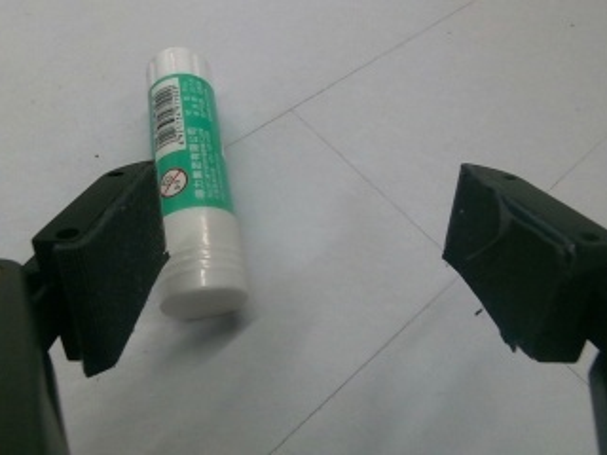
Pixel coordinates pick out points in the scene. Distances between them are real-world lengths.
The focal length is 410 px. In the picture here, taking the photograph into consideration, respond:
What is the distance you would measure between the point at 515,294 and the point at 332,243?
69 mm

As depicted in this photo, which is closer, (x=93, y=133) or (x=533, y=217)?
(x=533, y=217)

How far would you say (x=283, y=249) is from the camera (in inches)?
5.54

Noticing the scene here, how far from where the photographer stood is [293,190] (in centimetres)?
15.2

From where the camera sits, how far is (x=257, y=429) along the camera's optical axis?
0.11 m

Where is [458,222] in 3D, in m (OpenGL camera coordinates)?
(0.037, 0.001, -0.101)

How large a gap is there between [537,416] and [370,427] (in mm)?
50

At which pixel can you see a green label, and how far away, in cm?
(194, 201), 11.8 cm

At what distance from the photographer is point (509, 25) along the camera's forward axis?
0.682 ft

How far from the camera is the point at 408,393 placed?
122 mm

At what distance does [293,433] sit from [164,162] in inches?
3.48

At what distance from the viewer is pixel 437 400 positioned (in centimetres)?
12.2

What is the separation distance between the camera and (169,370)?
119 millimetres

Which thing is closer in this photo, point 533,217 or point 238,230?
point 533,217

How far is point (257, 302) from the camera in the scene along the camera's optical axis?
0.430ft

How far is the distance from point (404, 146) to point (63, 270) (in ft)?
0.44

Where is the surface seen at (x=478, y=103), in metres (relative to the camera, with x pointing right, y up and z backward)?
(0.075, 0.053, -0.181)

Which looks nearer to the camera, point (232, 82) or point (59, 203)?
point (59, 203)
